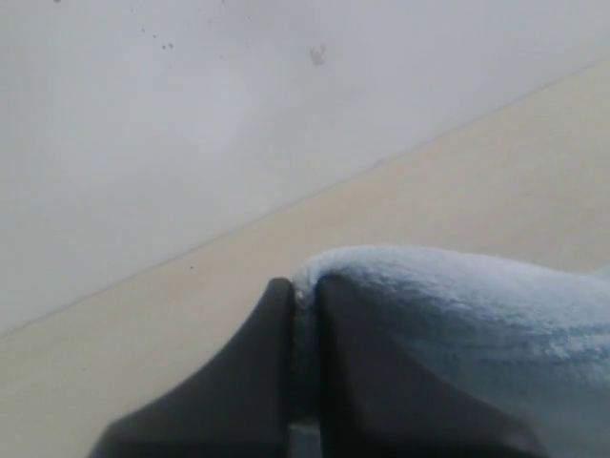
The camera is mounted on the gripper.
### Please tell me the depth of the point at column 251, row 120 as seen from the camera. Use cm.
75.6cm

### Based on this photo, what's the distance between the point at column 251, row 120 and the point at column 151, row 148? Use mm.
161mm

